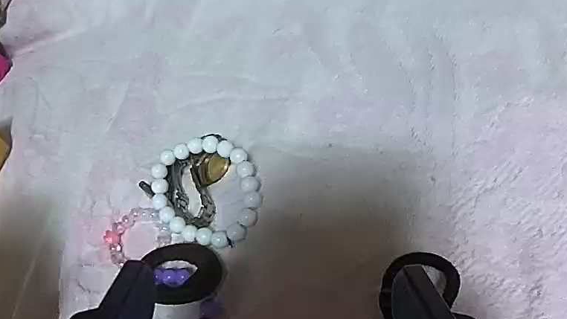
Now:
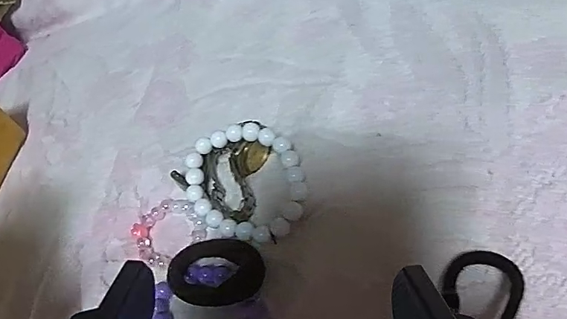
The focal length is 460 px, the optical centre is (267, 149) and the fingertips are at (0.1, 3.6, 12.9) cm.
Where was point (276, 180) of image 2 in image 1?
[234, 189]
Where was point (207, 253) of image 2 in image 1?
[171, 256]
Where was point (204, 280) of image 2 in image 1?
[168, 281]
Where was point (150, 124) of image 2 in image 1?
[124, 138]
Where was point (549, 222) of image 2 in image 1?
[489, 226]
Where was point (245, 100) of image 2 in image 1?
[210, 115]
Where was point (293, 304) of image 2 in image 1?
[245, 304]
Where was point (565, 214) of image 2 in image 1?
[505, 217]
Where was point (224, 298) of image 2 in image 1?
[185, 297]
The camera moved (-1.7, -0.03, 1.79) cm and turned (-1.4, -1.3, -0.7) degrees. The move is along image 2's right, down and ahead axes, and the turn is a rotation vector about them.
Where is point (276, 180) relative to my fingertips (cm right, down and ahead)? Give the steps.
In image 1: (234, 189)
Lens distortion: small
Corrected for the turn = (234, 189) rotated by (1.4, 1.3, 0.7) degrees = (244, 177)
Shift in x = 244 - 276 = -32 px
Pixels from centre = 244 - 267 = -23 px
Depth = (focal length * move right - pixels from centre * move ahead) / shift = (460 * (-1.7) - (-23) * 1.79) / (-32) = (-782 - (-41.17)) / (-32) = -740.83 / (-32) = 23.2 cm
Right of the camera = (x - centre x) * depth / focal length = (276 - 267) * 23.2 / 460 = 0.5 cm
Down from the camera = (y - centre y) * depth / focal length = (180 - 149) * 23.2 / 460 = 1.6 cm
Offset = (right, down, depth) - fingertips = (0.5, 1.6, 23.2) - (0.1, 3.6, 12.9) = (0.4, -2.0, 10.3) cm
If I closed now, would that point be between the fingertips? no
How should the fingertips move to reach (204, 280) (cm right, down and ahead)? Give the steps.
In image 1: (168, 281)
Lens distortion: too large to triangulate
Estimated depth ~ 20.9 cm
Right of the camera ~ -2.9 cm
Down from the camera ~ 6.2 cm
Offset = (right, down, depth) - fingertips = (-2.9, 6.2, 20.9) - (0.1, 3.6, 12.9) = (-3.0, 2.6, 8.0) cm
If I closed now, would that point be between the fingertips? no
